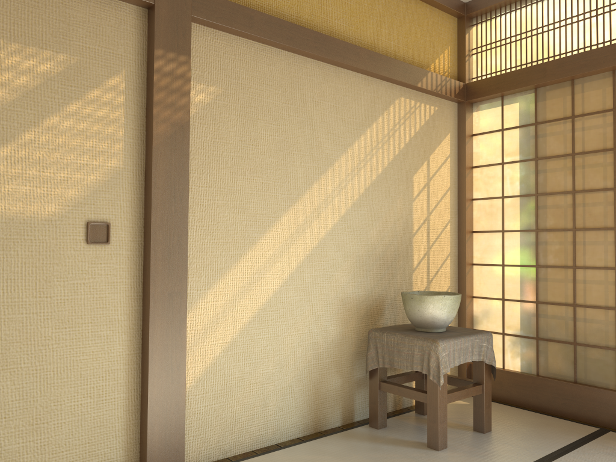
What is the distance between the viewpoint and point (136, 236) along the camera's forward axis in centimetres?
250

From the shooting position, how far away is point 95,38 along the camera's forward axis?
2.40m

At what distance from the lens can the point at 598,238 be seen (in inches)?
134

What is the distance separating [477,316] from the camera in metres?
4.06

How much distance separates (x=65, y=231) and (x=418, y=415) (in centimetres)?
243

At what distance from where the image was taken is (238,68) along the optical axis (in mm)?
2871

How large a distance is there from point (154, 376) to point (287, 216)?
1.13m

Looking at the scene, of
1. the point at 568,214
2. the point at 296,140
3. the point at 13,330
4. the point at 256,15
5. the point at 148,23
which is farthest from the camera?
the point at 568,214

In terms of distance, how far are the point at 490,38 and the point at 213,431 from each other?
337 centimetres

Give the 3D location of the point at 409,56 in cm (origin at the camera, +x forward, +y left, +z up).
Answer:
(379, -72, 124)

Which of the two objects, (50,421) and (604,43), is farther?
(604,43)

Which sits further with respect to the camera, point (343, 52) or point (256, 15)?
point (343, 52)

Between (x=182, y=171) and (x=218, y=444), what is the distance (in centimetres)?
140

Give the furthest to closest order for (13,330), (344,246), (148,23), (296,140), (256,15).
1. (344,246)
2. (296,140)
3. (256,15)
4. (148,23)
5. (13,330)

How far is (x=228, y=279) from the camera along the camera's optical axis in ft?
9.21

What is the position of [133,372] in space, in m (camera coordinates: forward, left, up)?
(2.48, 0.81, -0.66)

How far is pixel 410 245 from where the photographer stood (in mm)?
3752

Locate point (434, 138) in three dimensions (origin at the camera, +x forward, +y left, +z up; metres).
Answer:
(3.95, -0.94, 0.68)

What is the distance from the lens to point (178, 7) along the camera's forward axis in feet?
8.44

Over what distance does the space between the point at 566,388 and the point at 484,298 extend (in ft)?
2.71

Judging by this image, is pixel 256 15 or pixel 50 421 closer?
pixel 50 421

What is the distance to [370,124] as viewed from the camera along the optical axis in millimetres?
3519

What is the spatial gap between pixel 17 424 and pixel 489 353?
97.1 inches
